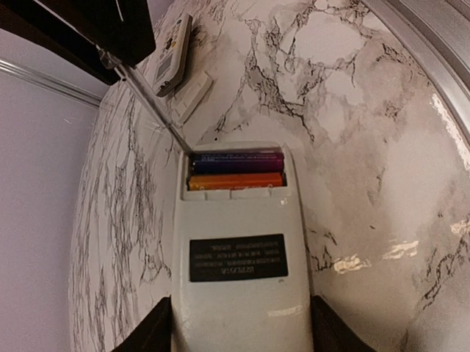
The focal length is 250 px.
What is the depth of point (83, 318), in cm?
33.8
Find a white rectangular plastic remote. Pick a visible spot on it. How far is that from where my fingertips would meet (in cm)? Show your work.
Where the fingertips would meet: at (242, 310), depth ~ 9.3 cm
White rectangular plastic remote: at (240, 289), depth ~ 8.4 cm
Ahead = object depth - fingertip depth = 8.4 - 9.3 = -0.9 cm
Right of the fingertips ~ -0.1 cm
Down from the fingertips ~ -1.4 cm
Straight-line distance = sqrt(ahead**2 + right**2 + down**2) = sqrt((-0.9)**2 + (-0.1)**2 + (-1.4)**2) = 1.7 cm
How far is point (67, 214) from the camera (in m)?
0.57
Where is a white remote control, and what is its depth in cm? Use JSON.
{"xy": [170, 72], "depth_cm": 23.1}
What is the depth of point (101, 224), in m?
0.34
